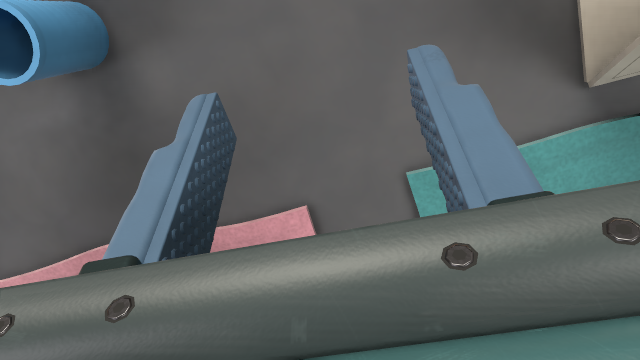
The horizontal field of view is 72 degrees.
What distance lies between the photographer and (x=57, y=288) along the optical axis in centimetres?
7.3

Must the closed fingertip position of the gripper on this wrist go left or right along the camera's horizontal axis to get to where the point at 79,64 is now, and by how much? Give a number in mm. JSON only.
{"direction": "left", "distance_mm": 130}

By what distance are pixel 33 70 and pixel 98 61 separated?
57mm

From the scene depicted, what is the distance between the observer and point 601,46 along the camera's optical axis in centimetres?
24.0

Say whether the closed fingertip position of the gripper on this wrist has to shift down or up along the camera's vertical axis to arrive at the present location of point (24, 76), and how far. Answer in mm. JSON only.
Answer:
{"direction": "up", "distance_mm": 20}

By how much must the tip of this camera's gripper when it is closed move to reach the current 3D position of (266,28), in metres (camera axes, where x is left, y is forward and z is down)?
(0.029, 0.100, -0.058)

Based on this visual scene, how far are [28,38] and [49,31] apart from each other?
0.154ft

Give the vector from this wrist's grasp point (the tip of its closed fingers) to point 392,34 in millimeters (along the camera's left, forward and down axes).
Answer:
(-42, 97, -53)

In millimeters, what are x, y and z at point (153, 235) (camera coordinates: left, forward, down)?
(37, 98, 12)

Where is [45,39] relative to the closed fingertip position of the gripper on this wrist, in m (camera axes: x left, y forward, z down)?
(0.126, 0.055, -0.037)

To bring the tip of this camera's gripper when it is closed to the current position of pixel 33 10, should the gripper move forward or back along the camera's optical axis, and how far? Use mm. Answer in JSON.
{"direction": "forward", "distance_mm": 55}

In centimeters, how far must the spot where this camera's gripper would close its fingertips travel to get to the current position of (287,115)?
11.9

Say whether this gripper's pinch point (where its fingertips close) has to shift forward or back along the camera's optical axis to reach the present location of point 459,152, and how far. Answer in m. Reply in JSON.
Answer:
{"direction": "back", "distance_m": 0.054}

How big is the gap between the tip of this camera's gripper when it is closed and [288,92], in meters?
0.116

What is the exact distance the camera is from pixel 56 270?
31.2 centimetres

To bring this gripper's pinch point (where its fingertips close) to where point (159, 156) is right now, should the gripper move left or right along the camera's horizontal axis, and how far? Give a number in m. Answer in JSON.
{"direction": "left", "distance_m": 0.043}

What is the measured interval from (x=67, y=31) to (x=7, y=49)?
34 millimetres

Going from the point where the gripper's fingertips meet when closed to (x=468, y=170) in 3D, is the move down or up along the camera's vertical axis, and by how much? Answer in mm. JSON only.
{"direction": "down", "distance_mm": 26}

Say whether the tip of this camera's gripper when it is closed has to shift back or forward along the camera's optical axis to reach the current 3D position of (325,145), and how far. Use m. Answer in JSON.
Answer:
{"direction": "forward", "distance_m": 0.122}

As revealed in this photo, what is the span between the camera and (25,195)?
298 millimetres
